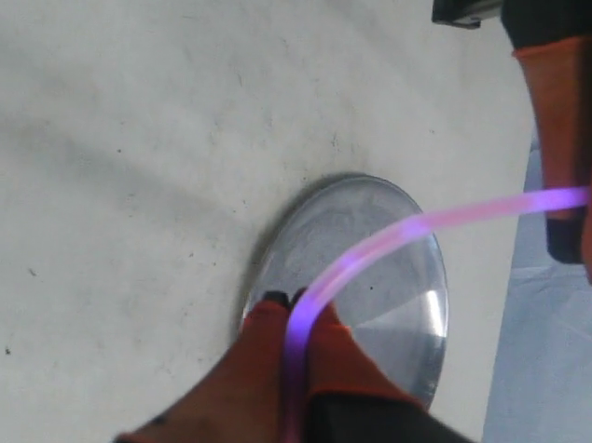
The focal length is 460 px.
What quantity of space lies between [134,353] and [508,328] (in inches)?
24.42

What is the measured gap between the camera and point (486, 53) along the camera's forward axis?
566 millimetres

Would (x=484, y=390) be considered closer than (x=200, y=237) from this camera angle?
No

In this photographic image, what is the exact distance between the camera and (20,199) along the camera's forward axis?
232 mm

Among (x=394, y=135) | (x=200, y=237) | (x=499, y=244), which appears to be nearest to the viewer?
(x=200, y=237)

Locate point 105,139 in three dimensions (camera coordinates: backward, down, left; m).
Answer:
(-0.260, -0.047, 0.108)

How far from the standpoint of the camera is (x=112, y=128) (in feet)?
0.86

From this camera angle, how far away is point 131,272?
0.27 m

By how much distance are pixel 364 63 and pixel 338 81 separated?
0.135 ft

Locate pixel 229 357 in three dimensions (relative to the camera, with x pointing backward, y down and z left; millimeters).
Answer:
(-84, 24, 12)

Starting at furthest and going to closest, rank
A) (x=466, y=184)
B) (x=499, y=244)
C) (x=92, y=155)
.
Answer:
(x=499, y=244) → (x=466, y=184) → (x=92, y=155)

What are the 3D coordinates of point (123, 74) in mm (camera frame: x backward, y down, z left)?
(-266, -86, 101)

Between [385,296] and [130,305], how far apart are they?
9.40 inches

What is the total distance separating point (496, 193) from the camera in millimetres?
582

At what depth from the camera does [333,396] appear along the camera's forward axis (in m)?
0.07

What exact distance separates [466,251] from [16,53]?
46.5 centimetres

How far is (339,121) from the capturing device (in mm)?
388

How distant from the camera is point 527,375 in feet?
2.21

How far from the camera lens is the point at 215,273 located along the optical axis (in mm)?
307

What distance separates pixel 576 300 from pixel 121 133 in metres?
0.67

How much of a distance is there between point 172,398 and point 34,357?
0.09m

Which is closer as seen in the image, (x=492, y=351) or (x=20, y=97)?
(x=20, y=97)

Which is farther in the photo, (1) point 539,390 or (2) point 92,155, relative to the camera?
(1) point 539,390
